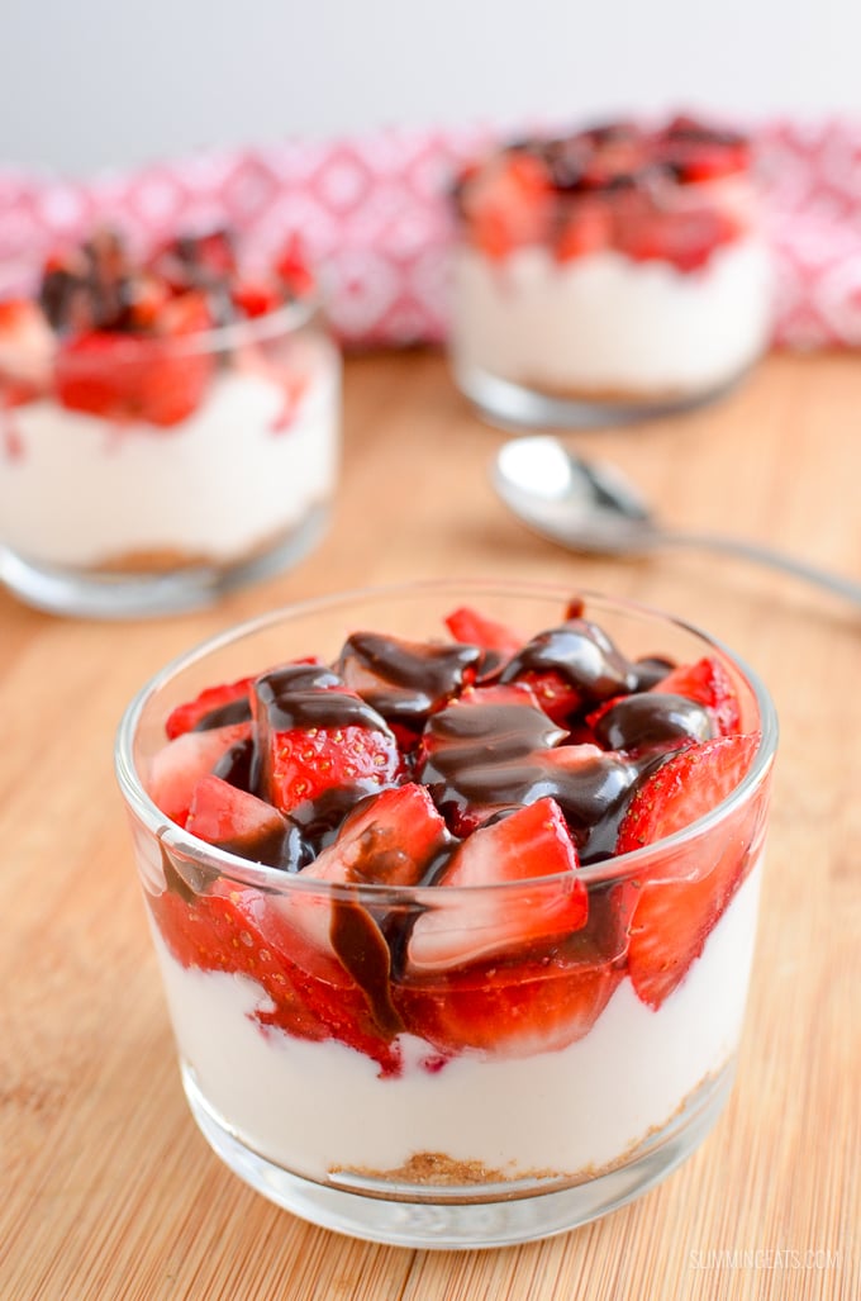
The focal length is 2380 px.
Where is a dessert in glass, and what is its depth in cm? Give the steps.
Location: (455, 900)
Endpoints: (443, 582), (460, 1243)
Span in the image = √((460 - 443)² + (1243 - 582)²) = 661 px
Actual span ≈ 9.1 cm
Depth = focal length × actual span / span in the image = 2380 × 9.1 / 661 = 32.8 cm
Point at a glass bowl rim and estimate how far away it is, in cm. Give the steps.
Location: (422, 896)
Endpoints: (114, 770), (775, 729)
Span in the image = √((775 - 114)² + (770 - 729)²) = 662 px
Actual span ≈ 9.1 cm
Depth = focal length × actual span / span in the image = 2380 × 9.1 / 662 = 32.7 cm
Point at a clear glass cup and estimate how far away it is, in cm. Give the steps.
Location: (386, 1052)
Endpoints: (132, 827), (719, 1109)
Span in the image = √((719 - 132)² + (1109 - 827)²) = 651 px
Actual span ≈ 8.9 cm
Depth = focal length × actual span / span in the image = 2380 × 8.9 / 651 = 32.5 cm
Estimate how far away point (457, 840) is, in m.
0.319
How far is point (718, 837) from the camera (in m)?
0.317
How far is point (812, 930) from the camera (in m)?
0.416
